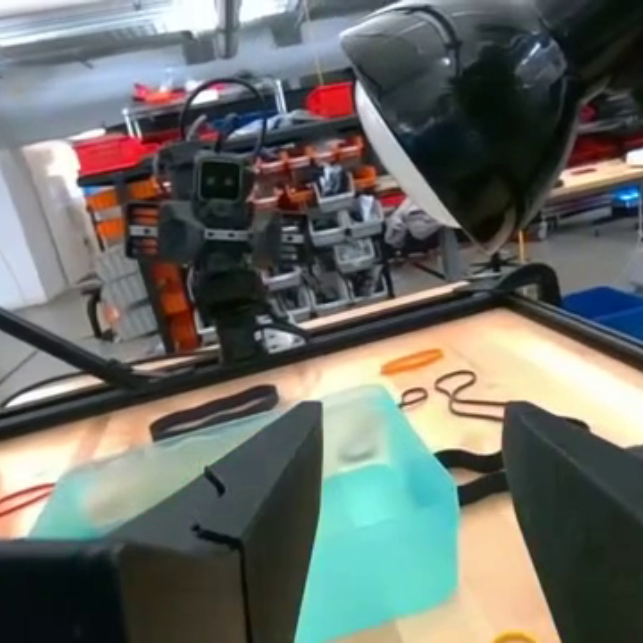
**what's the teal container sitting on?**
it's sitting on a light wooden tabletop.

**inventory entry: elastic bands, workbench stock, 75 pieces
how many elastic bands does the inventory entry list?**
the entry lists 75 pieces.

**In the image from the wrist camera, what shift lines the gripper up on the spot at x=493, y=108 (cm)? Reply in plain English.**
The offset is 4.9 cm right and 5.6 cm up.

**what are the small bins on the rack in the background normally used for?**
they're normally used for storing and sorting small parts and supplies.

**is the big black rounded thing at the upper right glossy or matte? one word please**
glossy

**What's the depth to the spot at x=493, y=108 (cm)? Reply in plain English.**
The camera is 24.7 cm from the spot at x=493, y=108.

